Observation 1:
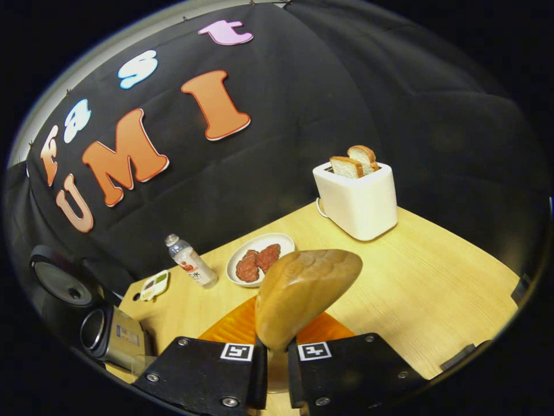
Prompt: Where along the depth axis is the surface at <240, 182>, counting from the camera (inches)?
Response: around 25 in

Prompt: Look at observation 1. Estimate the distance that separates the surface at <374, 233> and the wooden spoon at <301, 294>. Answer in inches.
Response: around 13 in

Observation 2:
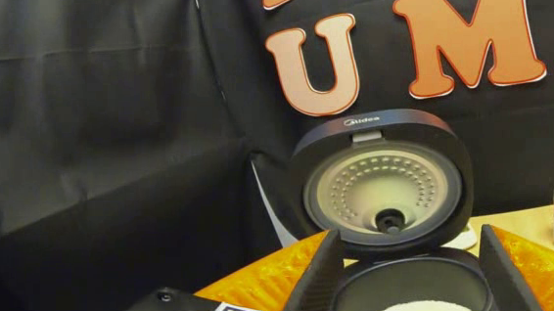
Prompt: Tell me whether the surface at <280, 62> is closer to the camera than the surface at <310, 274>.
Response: no

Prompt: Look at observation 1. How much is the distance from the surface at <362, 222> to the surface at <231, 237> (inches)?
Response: around 20 in

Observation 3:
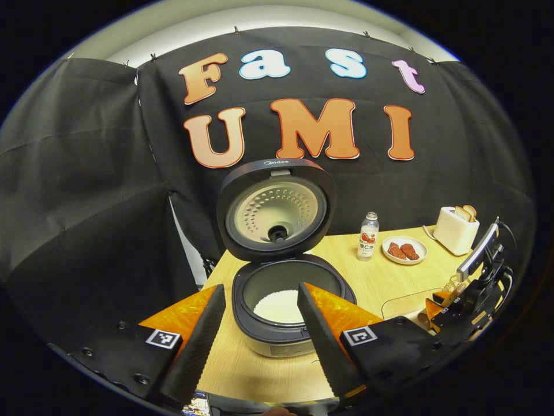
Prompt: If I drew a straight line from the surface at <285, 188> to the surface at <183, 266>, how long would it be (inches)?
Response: around 41 in

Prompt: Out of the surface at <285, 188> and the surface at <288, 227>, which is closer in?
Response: the surface at <285, 188>

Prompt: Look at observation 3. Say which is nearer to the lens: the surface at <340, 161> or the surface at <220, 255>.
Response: the surface at <340, 161>

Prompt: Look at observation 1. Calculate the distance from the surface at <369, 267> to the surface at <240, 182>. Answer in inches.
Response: around 19 in

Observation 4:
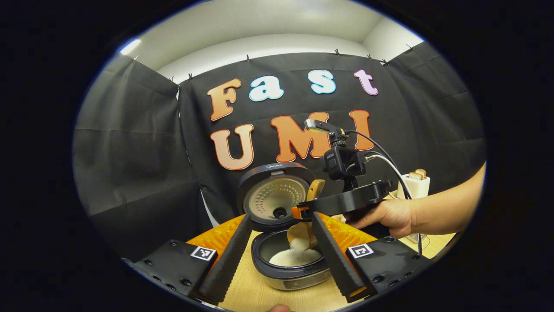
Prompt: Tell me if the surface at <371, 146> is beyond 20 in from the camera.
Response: yes

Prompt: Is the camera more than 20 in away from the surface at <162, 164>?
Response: yes

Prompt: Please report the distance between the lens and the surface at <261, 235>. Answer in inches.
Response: around 15 in

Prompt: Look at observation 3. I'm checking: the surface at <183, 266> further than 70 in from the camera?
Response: no

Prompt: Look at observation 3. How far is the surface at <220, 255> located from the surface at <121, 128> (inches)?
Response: around 41 in

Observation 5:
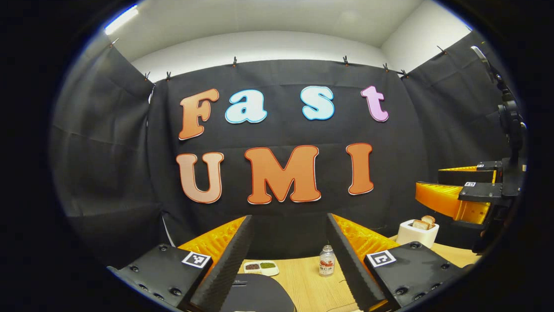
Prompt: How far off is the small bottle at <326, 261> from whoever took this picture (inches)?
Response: around 19 in

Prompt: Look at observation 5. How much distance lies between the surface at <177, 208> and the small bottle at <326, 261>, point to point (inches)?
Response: around 35 in

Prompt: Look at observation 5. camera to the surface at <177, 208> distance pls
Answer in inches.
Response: around 32 in

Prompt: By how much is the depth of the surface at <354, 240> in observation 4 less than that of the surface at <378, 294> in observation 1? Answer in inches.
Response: 7 in

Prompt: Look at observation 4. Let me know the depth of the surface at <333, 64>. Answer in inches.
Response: around 28 in

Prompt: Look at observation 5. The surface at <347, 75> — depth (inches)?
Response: around 31 in

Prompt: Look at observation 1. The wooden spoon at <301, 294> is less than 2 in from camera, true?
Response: no

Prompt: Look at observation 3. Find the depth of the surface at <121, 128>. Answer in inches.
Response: around 22 in

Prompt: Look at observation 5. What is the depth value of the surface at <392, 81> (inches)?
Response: around 30 in

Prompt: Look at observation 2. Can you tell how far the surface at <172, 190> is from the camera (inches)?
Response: around 36 in

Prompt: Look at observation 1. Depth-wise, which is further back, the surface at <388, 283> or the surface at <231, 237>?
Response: the surface at <231, 237>

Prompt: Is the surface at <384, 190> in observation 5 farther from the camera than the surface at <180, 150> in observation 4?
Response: no

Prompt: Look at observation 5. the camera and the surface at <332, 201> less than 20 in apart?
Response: no

